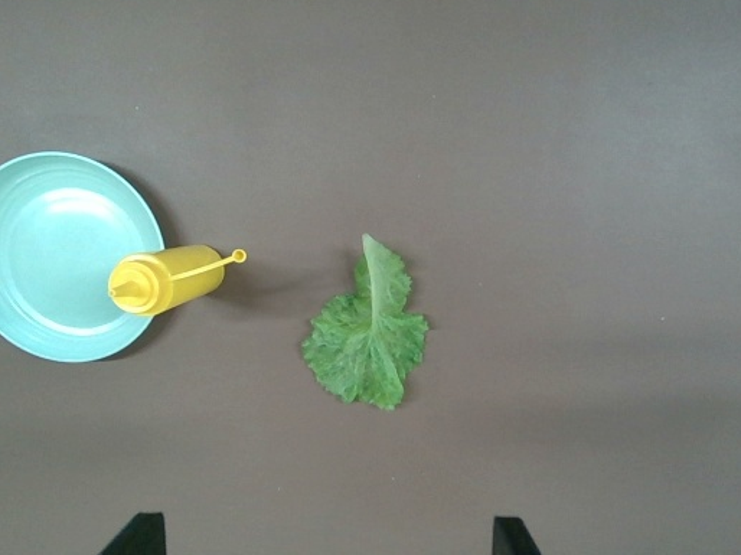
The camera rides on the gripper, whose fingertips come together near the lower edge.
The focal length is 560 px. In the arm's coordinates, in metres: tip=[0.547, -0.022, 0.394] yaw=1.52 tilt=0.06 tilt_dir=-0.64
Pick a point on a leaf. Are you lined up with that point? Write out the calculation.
Leaf: pixel (362, 346)
Spot straight below the gripper: (368, 324)
Error right in the picture ≈ -0.007 m
Error up in the picture ≈ -0.022 m
Picture right, in the arm's axes = (cos(yaw), sin(yaw)) = (cos(1.52), sin(1.52)) = (0.051, 0.999)
Picture up, in the arm's axes = (-sin(yaw), cos(yaw)) = (-0.999, 0.051)
Move = error right × picture right + error up × picture up = -0.007 × (0.051, 0.999) + (-0.022) × (-0.999, 0.051) = (0.022, -0.008) m
Target = tip + move = (0.547, -0.022) + (0.022, -0.008) = (0.569, -0.030) m
Length of the move = √(0.022² + (-0.008)²) = 0.023 m
Lined up (within 0.02 m)? 0.023 ≥ 0.02, so no
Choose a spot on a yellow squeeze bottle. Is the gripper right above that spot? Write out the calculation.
Yellow squeeze bottle: pixel (152, 281)
Spot straight below the gripper: (368, 324)
Error right in the picture ≈ -0.152 m
Error up in the picture ≈ 0.054 m
Picture right, in the arm's axes = (cos(yaw), sin(yaw)) = (cos(1.52), sin(1.52)) = (0.051, 0.999)
Picture up, in the arm's axes = (-sin(yaw), cos(yaw)) = (-0.999, 0.051)
Move = error right × picture right + error up × picture up = -0.152 × (0.051, 0.999) + 0.054 × (-0.999, 0.051) = (-0.062, -0.149) m
Target = tip + move = (0.547, -0.022) + (-0.062, -0.149) = (0.485, -0.171) m
Length of the move = √((-0.062)² + (-0.149)²) = 0.161 m
Lined up (within 0.02 m)? 0.161 ≥ 0.02, so no
